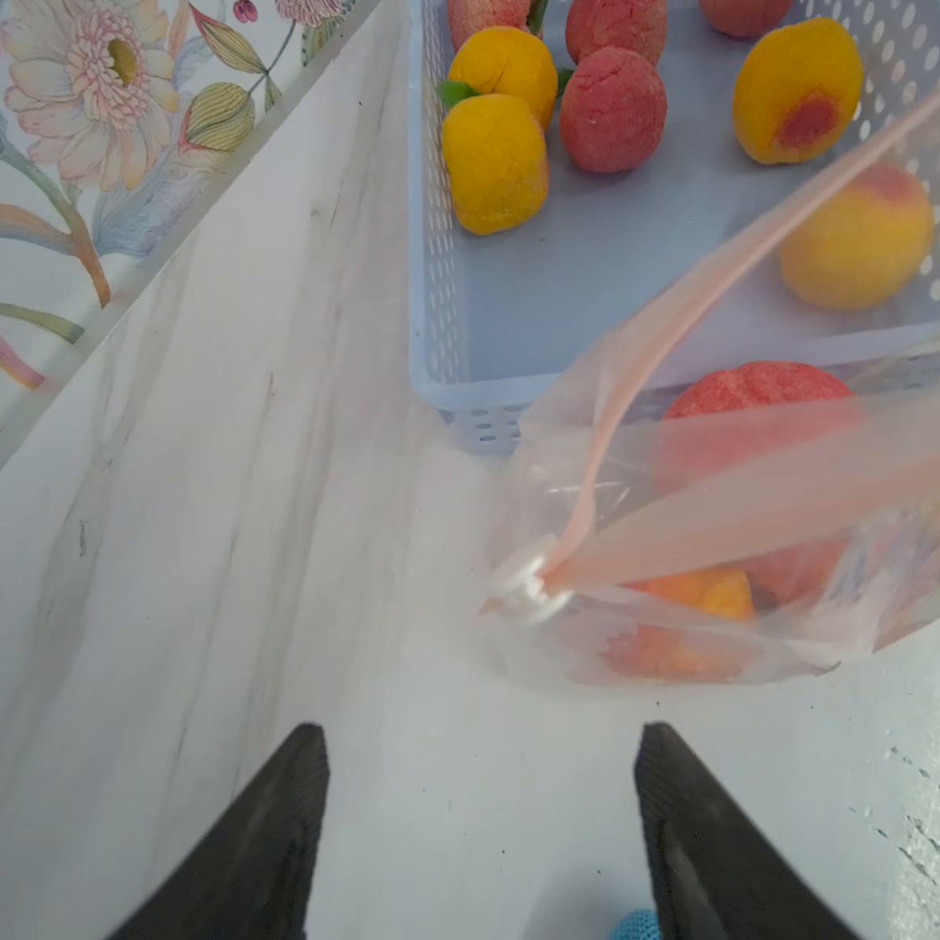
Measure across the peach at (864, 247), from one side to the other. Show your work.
Physical size ≈ 5.0 cm
Edges: (826, 202), (900, 288)
Apparent size = √((900 - 826)² + (288 - 202)²) = 113 px
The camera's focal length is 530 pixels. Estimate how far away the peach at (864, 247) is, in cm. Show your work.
Distance from the camera = focal length × physical size / apparent size = 530 × 5.0 / 113 = 23.5 cm
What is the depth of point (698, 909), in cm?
7.6
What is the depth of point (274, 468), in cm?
29.2
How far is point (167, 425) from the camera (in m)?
0.312
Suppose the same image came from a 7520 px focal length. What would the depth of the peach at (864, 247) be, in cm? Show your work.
Distance from the camera = focal length × physical size / apparent size = 7520 × 5.0 / 113 = 332.7 cm
